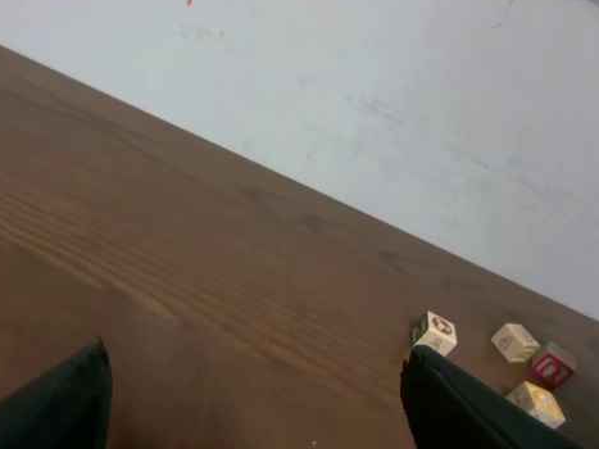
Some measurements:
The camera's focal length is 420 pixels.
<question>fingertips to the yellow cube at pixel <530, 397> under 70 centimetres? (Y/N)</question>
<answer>Y</answer>
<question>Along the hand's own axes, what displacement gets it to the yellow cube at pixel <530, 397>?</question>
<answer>right: 24.4 centimetres, down: 23.3 centimetres, forward: 19.1 centimetres</answer>
